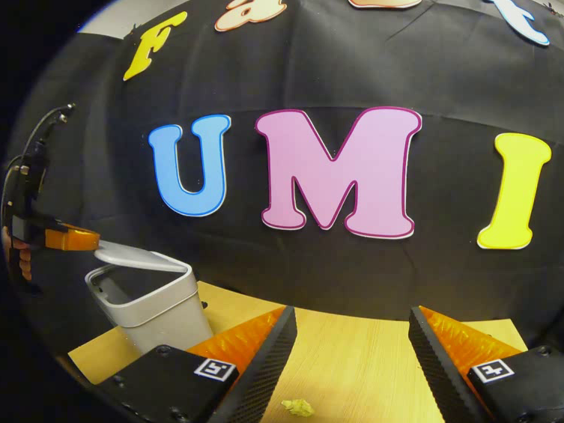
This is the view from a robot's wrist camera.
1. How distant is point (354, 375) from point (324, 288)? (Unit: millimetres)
285 millimeters
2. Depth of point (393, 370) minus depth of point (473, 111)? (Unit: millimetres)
63 millimeters
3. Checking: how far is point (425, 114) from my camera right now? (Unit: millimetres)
383 millimeters
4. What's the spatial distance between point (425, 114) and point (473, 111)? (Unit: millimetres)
114 millimeters
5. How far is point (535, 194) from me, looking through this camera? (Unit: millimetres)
299 millimeters
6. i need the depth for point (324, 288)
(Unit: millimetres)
622 millimeters
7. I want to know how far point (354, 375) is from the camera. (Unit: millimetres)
407 millimeters
